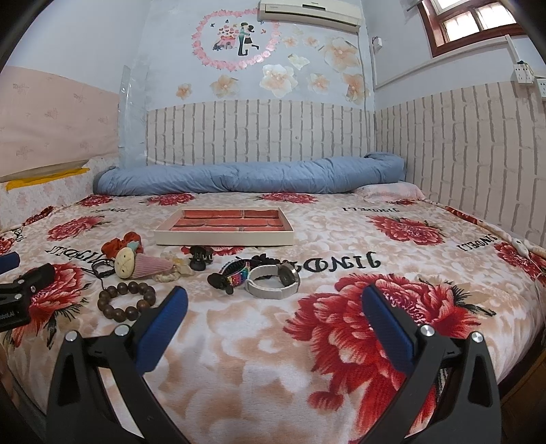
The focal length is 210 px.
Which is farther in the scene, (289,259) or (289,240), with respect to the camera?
(289,240)

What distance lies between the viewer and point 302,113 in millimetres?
1379

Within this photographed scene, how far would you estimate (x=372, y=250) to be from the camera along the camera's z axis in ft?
1.41

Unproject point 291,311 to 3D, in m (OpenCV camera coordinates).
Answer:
(0.022, 0.109, 0.245)

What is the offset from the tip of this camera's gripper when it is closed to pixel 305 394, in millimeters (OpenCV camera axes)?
(26, 109, 5)

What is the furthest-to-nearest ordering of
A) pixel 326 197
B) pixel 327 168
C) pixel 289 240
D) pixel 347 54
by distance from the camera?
pixel 347 54 > pixel 327 168 > pixel 326 197 > pixel 289 240

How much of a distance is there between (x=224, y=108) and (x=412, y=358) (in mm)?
1606

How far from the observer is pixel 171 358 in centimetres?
15.8

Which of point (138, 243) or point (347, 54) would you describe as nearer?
point (138, 243)

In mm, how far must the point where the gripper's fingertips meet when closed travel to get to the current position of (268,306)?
146

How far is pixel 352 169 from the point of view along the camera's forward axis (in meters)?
1.07

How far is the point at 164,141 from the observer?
4.455 feet

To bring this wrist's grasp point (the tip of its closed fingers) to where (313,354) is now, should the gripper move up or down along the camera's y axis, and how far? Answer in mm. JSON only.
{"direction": "down", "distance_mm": 92}

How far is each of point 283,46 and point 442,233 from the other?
1.62 m

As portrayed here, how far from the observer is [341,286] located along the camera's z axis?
305 mm

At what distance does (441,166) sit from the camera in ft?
2.61

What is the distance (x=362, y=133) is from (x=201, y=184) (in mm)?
1257

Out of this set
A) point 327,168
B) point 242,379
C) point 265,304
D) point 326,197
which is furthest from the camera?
point 327,168

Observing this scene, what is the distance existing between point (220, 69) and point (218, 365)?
170.4cm

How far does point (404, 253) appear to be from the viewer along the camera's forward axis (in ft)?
1.33

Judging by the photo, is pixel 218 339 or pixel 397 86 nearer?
pixel 218 339

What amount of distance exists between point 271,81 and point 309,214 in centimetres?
118.9

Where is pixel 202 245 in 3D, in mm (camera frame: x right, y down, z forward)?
(-160, 47, 452)

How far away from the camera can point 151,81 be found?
3.873 ft

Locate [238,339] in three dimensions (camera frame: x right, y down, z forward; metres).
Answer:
(-0.038, 0.122, 0.198)

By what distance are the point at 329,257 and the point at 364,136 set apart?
1.43 meters

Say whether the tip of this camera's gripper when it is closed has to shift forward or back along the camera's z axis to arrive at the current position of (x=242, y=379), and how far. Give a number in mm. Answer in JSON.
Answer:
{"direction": "forward", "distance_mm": 20}
